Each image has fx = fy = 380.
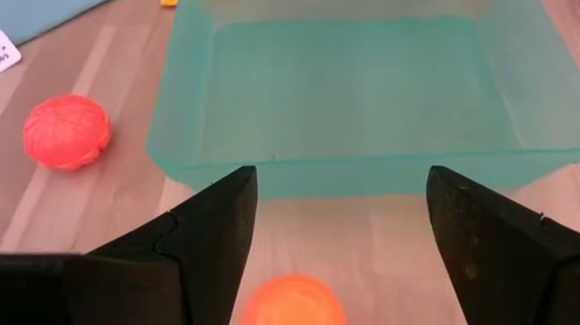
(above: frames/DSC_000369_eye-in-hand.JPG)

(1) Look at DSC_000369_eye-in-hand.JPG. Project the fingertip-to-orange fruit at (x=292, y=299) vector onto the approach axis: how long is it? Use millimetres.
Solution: about 46mm
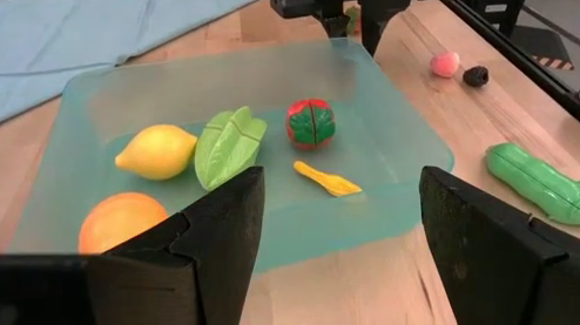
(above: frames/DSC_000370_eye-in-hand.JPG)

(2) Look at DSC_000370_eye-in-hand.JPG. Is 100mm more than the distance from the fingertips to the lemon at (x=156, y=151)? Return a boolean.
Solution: false
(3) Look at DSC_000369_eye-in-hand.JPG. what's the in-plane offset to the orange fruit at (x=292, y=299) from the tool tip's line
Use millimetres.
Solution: left 19mm, down 90mm
